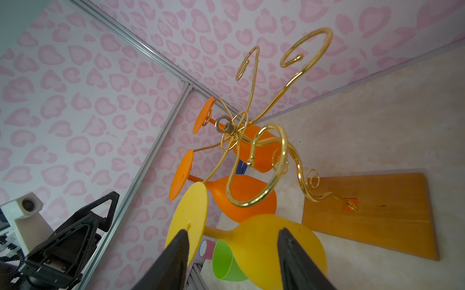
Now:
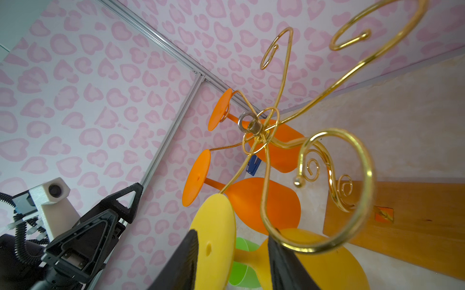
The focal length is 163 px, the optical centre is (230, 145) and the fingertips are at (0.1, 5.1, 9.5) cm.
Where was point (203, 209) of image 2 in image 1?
[185, 198]
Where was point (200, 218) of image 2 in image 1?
[182, 205]
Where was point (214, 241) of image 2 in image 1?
[193, 220]
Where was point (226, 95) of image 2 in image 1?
[208, 101]
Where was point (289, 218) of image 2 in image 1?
[266, 208]
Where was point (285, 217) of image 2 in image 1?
[263, 207]
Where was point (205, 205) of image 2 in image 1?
[187, 192]
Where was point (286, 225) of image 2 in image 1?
[262, 212]
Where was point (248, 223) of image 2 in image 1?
[229, 214]
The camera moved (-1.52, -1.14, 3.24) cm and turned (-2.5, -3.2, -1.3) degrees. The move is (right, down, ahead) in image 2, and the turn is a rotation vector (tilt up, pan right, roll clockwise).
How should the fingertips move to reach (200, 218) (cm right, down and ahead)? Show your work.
Match in image 1: (182, 205)
Lens distortion: small
Without the rotation = (182, 205) rotated by (2.5, 3.2, 1.3) degrees = (191, 195)
Parallax in y = 195 - 218 = -23 px
Pixels from centre = 195 - 145 = 50 px
Depth = (focal length * move down - pixels from centre * move ahead) / parallax = (163 * (-1.14) - 50 * 3.24) / (-23) = (-185.82 - 162) / (-23) = -347.82 / (-23) = 15.1 cm
Right of the camera ~ -2.8 cm
Down from the camera ~ 6.3 cm
Offset = (right, down, depth) - fingertips = (-2.8, 6.3, 15.1) - (0.1, 5.1, 9.5) = (-2.9, 1.2, 5.6) cm
Between the fingers? no
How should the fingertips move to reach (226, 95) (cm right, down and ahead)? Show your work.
Match in image 1: (208, 101)
Lens distortion: small
Without the rotation = (208, 101) rotated by (2.5, 3.2, 1.3) degrees = (218, 93)
Parallax in x = 218 - 226 = -8 px, too small to triangulate
Depth ~ 26.9 cm
Right of the camera ~ -0.7 cm
Down from the camera ~ -7.8 cm
Offset = (right, down, depth) - fingertips = (-0.7, -7.8, 26.9) - (0.1, 5.1, 9.5) = (-0.8, -12.9, 17.4) cm
Between the fingers? no
